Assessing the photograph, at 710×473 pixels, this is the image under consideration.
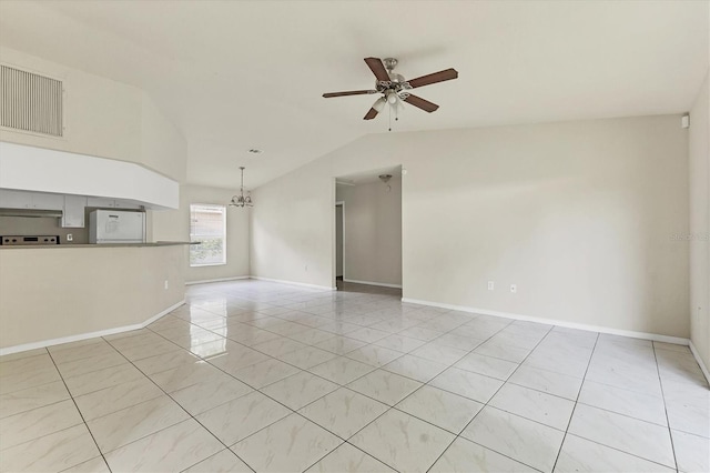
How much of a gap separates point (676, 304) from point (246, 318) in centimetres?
550

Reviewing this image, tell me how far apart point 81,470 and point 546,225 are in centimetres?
510

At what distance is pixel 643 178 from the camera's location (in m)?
3.72

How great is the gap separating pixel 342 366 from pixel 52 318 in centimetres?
333

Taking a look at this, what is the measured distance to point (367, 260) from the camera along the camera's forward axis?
8.12 metres

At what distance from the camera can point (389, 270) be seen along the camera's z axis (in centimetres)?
766

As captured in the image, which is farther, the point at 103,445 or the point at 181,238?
the point at 181,238

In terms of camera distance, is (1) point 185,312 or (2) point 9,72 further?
(1) point 185,312

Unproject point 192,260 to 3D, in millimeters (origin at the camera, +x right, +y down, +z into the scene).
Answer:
(-4301, 631, 8188)

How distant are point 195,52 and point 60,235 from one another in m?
3.18

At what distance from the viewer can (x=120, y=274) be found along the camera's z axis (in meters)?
3.95

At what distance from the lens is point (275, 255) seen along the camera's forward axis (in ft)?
27.6

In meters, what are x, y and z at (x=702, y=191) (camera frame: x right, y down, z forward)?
(3.29, -0.43, 2.93)

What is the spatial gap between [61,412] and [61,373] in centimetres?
86

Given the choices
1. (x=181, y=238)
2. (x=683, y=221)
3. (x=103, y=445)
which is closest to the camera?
(x=103, y=445)

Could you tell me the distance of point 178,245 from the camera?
5277 millimetres

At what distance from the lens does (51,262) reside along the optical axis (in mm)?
3480

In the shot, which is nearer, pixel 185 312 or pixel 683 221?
pixel 683 221

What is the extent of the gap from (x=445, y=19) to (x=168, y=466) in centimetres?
344

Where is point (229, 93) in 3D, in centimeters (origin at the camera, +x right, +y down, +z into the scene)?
(-162, -184, 398)

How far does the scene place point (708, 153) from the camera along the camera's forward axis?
274 centimetres

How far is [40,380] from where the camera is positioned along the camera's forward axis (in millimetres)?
2641

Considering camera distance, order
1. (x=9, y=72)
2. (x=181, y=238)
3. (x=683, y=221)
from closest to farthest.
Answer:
(x=9, y=72)
(x=683, y=221)
(x=181, y=238)
